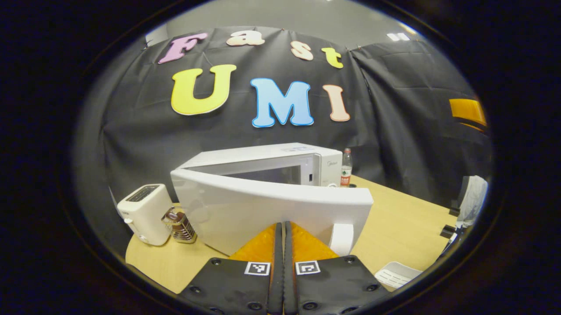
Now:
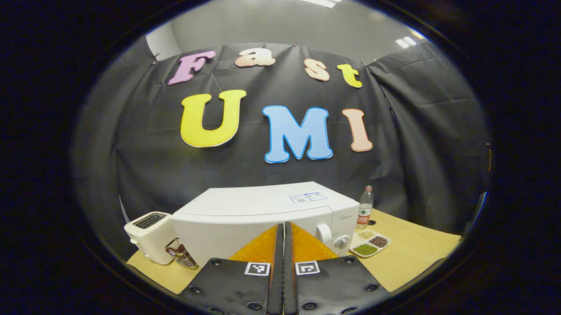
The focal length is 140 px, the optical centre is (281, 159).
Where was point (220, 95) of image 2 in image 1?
[211, 69]
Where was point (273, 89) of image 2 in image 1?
[261, 64]
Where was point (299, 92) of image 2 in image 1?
[285, 68]
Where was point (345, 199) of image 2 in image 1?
[329, 150]
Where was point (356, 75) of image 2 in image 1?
[338, 57]
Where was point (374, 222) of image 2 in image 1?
[354, 185]
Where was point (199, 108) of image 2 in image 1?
[190, 80]
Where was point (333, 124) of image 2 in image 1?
[314, 96]
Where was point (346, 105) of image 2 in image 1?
[326, 82]
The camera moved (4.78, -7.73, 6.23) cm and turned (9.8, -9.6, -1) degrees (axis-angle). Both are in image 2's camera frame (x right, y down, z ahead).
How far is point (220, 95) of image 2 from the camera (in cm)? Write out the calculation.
Same point in image 1: (211, 69)
Lens distortion: too large to triangulate
Estimated depth ≈ 59.8 cm
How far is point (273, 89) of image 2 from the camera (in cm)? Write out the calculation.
Same point in image 1: (261, 64)
Lens distortion: too large to triangulate
Estimated depth ≈ 67.0 cm
